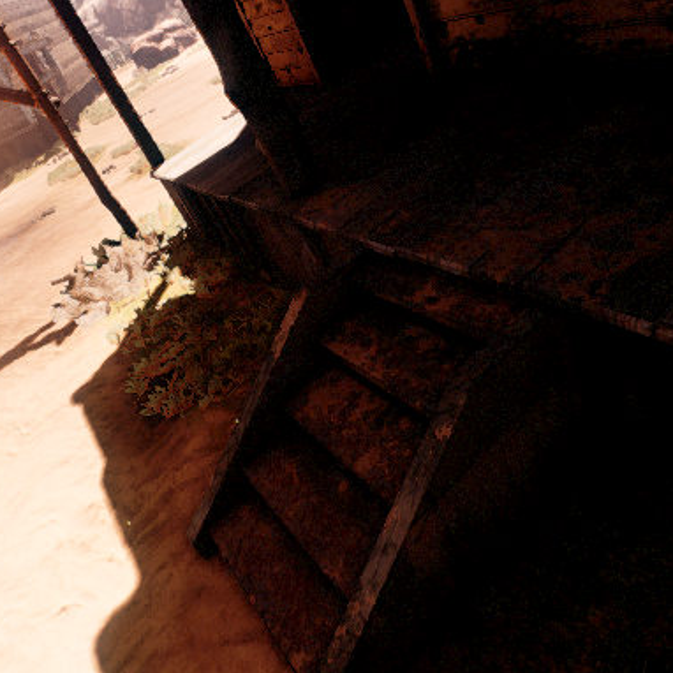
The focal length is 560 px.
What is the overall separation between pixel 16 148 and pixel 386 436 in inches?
747

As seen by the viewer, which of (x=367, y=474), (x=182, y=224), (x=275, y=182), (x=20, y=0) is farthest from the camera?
(x=20, y=0)

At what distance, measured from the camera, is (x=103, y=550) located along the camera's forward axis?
11.8 feet

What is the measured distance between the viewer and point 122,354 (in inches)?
209

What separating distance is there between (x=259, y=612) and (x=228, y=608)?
343 mm

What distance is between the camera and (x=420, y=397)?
8.64 feet

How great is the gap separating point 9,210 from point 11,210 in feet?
0.36

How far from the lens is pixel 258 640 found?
287 centimetres

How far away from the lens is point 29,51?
15.0 metres

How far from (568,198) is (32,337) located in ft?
20.0

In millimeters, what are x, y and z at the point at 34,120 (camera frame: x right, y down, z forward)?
(-9765, -6956, 16256)

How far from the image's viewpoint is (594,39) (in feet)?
11.6

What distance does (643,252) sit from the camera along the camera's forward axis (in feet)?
7.43

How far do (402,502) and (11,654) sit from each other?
262 cm

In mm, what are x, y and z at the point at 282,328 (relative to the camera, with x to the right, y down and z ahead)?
(-312, -61, 3141)

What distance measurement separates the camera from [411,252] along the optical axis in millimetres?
2867

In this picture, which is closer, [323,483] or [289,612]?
[289,612]

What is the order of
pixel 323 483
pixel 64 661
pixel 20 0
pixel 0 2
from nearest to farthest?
pixel 323 483, pixel 64 661, pixel 0 2, pixel 20 0

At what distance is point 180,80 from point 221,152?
1329cm

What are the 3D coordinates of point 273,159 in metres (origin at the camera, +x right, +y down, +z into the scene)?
(-0.43, -1.21, 3.66)

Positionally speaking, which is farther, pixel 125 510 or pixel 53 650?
pixel 125 510

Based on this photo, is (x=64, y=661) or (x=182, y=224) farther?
(x=182, y=224)

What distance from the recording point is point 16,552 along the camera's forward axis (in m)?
3.90
